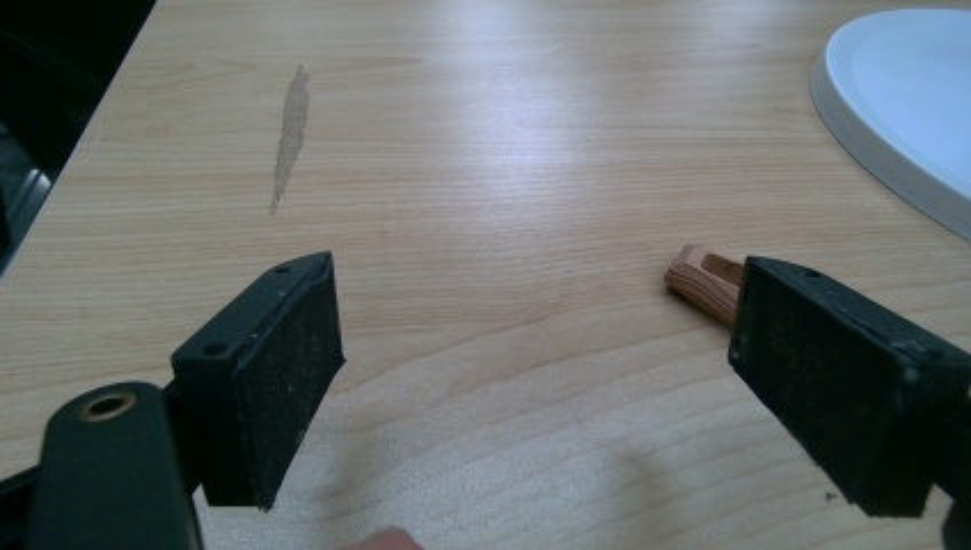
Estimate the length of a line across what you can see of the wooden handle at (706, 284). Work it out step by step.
Physical size ≈ 1.5 cm
Edge pixels: (695, 303), (723, 258)
Size in the image = √((723 − 695)² + (303 − 258)²) = 53 px
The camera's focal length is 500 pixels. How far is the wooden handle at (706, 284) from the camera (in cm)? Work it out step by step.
Distance from the camera = focal length × physical size / size in the image = 500 × 1.5 / 53 = 14.2 cm
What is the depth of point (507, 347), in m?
0.134
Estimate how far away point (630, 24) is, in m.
0.263
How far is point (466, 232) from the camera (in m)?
0.160
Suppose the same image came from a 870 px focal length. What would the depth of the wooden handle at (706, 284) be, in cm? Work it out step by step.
Distance from the camera = focal length × physical size / size in the image = 870 × 1.5 / 53 = 24.6 cm
